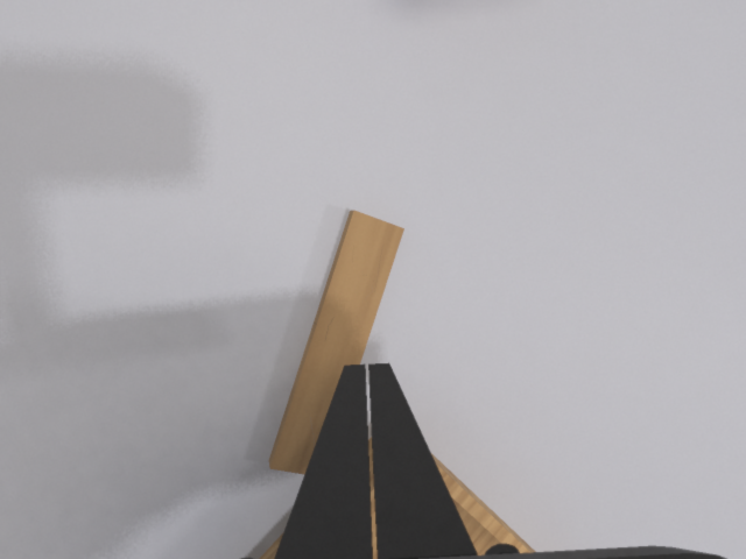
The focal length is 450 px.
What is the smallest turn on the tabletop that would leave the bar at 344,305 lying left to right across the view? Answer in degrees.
71
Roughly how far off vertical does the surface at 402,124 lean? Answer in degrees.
90
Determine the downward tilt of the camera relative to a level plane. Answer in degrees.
72
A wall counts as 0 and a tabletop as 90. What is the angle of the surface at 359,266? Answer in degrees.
90
